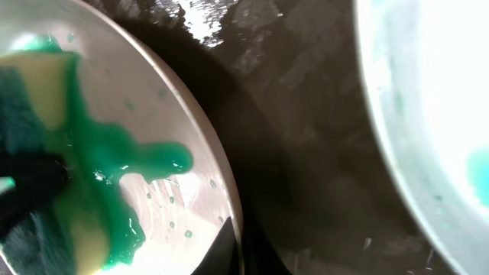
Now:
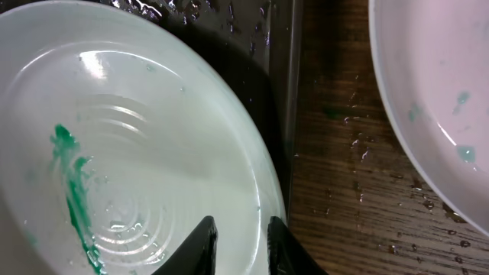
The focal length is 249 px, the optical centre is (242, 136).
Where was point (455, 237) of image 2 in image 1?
out of view
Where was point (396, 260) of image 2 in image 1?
out of view
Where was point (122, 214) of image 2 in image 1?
out of view
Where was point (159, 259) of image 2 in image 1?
out of view
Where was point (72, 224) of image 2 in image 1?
out of view
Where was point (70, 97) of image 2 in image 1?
out of view
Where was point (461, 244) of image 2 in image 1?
out of view
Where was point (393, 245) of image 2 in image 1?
out of view
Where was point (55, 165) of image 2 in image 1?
out of view
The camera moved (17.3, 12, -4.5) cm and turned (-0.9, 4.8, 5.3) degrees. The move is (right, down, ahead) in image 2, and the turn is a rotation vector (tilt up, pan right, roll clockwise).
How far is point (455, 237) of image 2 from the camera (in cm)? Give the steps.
Same point in image 1: out of view, so can't triangulate
Depth by eye ≈ 9.9 cm
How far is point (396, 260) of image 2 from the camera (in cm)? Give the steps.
Same point in image 1: out of view, so can't triangulate
Depth by eye ≈ 10.9 cm
